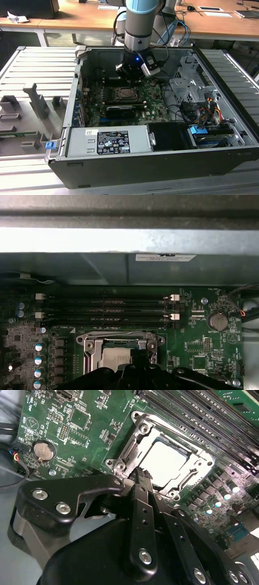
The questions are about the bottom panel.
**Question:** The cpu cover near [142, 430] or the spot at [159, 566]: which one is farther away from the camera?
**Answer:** cpu cover near [142, 430]

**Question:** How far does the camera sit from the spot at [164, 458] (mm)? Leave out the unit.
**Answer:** 164

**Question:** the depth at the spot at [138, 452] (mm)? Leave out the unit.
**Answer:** 163

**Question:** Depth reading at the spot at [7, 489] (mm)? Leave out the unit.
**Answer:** 164

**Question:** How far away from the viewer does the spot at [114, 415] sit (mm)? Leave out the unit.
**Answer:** 151

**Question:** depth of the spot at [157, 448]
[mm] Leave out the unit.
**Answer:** 159

